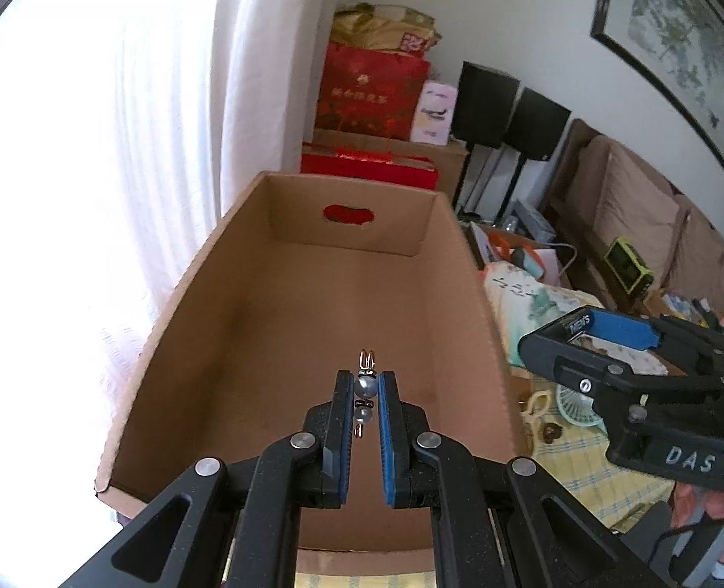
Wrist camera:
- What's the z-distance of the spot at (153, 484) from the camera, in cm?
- 14 centimetres
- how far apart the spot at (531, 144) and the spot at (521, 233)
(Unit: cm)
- 37 centimetres
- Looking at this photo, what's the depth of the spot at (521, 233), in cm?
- 106 centimetres
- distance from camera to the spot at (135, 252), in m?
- 0.27 metres
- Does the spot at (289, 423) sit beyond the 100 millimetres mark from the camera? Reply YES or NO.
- YES
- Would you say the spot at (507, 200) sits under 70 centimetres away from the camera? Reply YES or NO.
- NO
